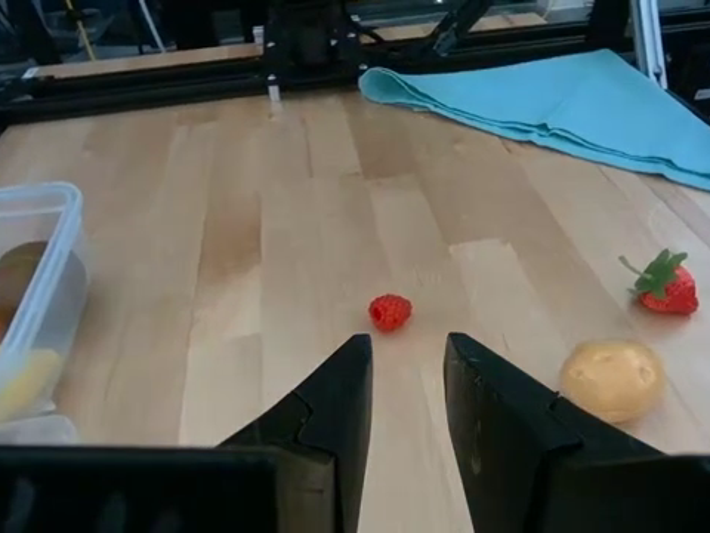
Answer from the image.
1. Depth order question: does the potato at <611, 379> come after the raspberry at <389, 310> going away from the camera? True or false?
false
2. Depth order question: does the spot at <37, 324> come after the spot at <76, 76> going away from the camera? True or false?
false
3. Depth order question: does the strawberry at <666, 285> come after the spot at <481, 483> going away from the camera? True or false?
true
4. Depth order question: does the spot at <552, 166> come after the spot at <374, 37> going away from the camera? True or false?
false
5. Range to the spot at <363, 92>? (Unit: mm) Answer in a sentence.
It's about 536 mm away.
